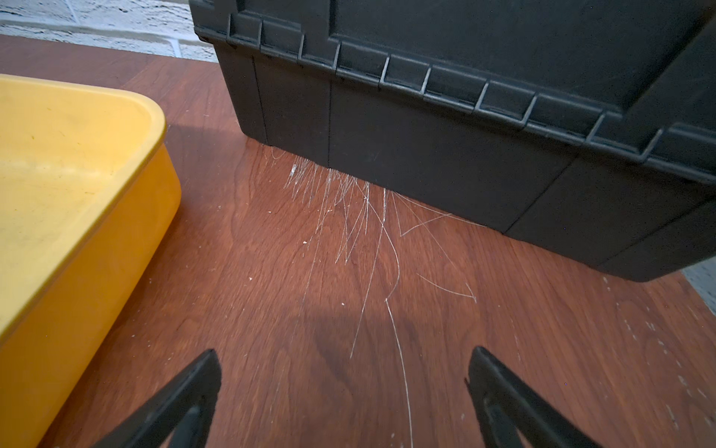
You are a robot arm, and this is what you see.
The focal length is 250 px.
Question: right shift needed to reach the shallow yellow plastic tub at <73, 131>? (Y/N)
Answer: N.

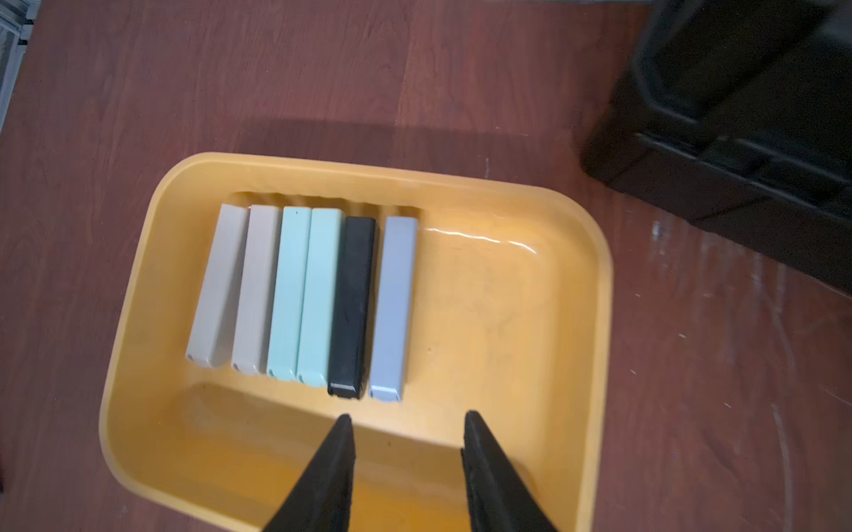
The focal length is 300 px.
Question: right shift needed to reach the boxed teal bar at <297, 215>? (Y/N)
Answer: N.

